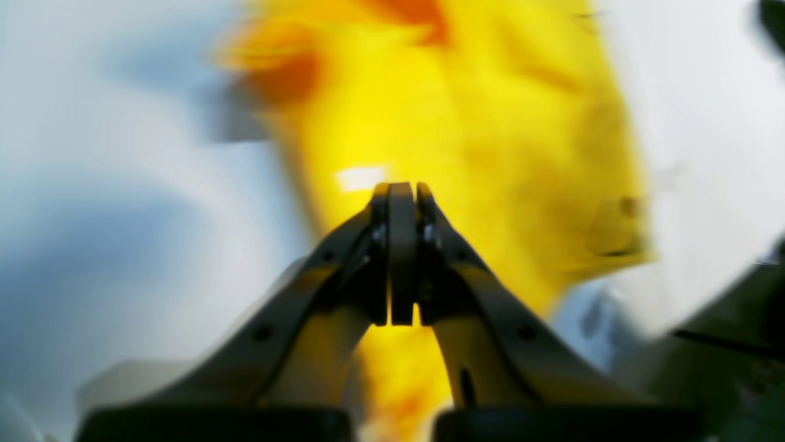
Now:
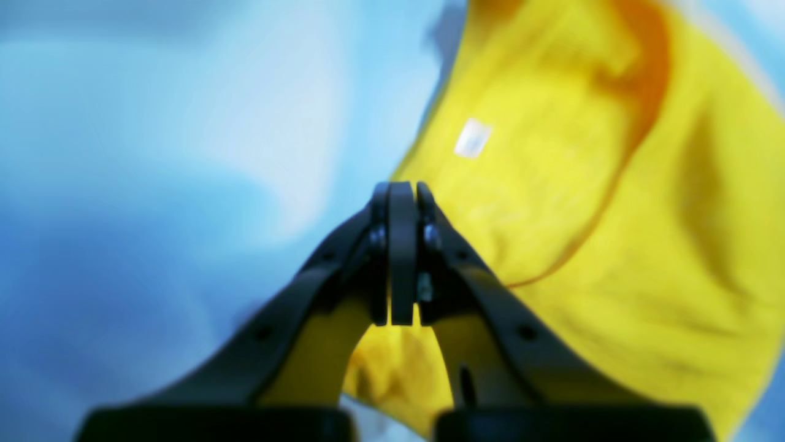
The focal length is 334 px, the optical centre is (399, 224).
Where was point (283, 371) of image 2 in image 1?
on the gripper
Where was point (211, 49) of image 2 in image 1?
out of view
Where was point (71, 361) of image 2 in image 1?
out of view
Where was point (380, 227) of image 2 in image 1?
on the gripper
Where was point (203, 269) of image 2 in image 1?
out of view
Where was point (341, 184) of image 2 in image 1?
[41, 59]
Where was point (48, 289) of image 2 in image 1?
out of view
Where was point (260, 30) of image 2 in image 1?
out of view
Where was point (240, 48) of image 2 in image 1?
out of view
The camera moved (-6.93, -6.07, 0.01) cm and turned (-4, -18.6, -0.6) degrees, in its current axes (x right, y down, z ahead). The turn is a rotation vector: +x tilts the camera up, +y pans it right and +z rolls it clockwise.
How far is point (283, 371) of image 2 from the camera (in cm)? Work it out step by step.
In image 1: it moves with the camera, so can't triangulate
Depth ≈ 5.6 cm
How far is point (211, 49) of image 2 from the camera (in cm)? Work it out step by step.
In image 1: out of view, so can't triangulate
Depth ≈ 16.3 cm
